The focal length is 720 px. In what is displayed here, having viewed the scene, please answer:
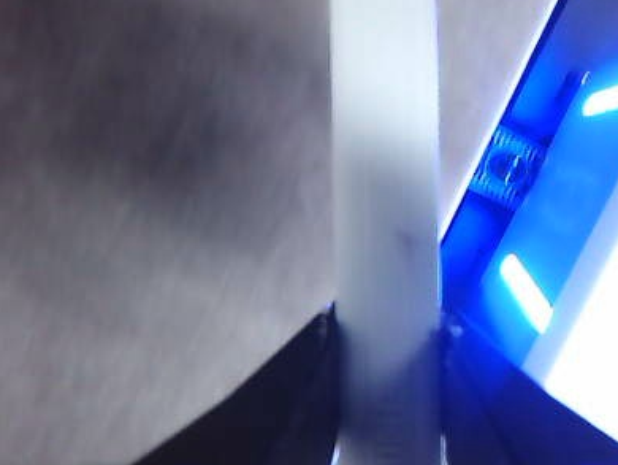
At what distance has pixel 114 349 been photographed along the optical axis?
22.4cm

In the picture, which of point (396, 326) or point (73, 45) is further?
point (73, 45)

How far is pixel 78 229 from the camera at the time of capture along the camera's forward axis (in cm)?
21.8

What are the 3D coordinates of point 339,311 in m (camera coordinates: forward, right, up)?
(0.118, 0.005, -0.013)

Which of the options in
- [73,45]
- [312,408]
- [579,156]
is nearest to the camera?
[312,408]

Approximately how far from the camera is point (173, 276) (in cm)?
22.0

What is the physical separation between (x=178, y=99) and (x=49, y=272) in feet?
0.205

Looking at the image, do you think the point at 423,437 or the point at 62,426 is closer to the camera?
the point at 423,437

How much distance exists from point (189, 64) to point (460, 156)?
84mm

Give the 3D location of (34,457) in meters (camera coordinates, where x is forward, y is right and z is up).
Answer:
(0.230, -0.081, -0.066)

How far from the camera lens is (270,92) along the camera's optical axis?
0.210 m

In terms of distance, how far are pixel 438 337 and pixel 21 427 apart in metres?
0.158

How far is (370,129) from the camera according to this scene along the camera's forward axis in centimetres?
11.2

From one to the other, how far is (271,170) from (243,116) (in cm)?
1.8

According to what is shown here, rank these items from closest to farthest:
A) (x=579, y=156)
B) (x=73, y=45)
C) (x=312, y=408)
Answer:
(x=312, y=408) → (x=73, y=45) → (x=579, y=156)

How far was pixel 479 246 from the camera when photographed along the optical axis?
2.756 ft

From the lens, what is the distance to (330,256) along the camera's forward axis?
218 mm

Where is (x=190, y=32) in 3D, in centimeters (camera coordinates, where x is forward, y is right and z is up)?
(20.8, -3.4, 5.7)

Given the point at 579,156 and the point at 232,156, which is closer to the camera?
the point at 232,156

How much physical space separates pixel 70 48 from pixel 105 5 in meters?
0.016

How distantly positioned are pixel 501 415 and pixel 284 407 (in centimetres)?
2.8

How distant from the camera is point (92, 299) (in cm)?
22.1

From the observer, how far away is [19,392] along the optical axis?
0.226 metres
